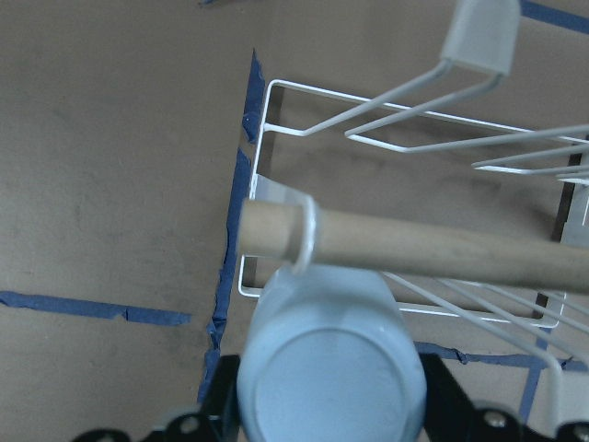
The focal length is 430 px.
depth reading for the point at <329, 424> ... 12.5 centimeters
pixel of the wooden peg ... <414, 249>
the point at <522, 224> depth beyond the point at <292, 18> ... 4.1 centimeters
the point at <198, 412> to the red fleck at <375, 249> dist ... not in view
